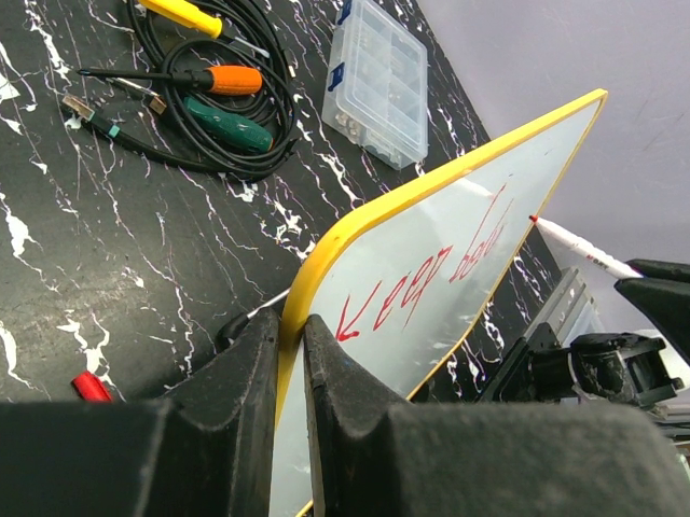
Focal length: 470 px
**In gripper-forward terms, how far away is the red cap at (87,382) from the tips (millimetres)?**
47mm

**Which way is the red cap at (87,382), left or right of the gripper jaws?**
left

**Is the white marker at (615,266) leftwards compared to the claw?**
no

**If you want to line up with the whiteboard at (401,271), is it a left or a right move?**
right

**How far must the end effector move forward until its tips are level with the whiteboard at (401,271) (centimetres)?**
3.8cm

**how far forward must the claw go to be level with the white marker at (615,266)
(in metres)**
0.104m

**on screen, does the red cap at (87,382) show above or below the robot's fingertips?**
below

